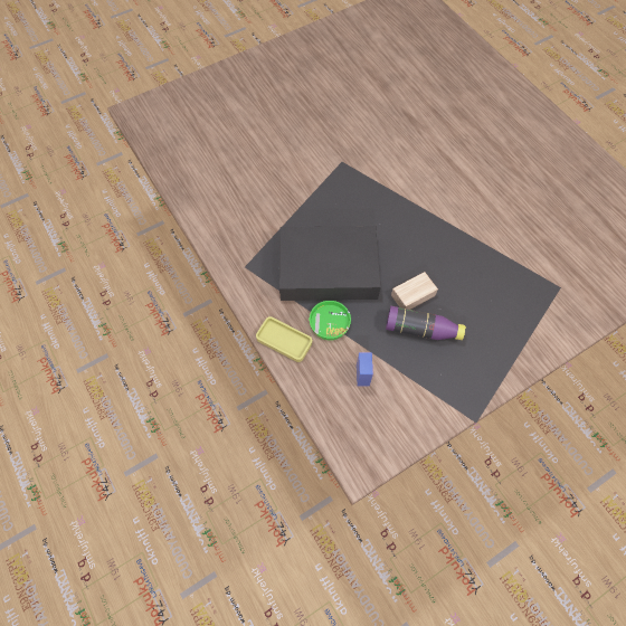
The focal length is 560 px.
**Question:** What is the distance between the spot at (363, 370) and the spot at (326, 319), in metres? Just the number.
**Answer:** 0.162

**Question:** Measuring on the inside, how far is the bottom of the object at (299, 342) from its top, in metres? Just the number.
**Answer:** 0.011

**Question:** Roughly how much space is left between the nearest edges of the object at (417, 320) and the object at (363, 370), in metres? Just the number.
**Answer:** 0.077

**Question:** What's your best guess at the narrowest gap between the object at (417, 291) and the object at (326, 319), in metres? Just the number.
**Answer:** 0.101

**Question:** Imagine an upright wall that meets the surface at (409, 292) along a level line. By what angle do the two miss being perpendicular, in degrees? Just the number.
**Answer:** 0

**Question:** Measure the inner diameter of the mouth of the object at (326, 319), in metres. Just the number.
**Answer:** 0.079

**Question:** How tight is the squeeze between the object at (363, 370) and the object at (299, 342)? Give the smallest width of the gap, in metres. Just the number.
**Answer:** 0.097

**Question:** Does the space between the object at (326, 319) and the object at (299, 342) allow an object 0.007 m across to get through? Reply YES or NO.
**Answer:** YES

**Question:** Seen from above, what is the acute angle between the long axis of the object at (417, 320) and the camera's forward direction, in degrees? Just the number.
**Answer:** 78

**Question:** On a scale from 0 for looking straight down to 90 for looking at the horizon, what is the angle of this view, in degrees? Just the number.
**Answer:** 26

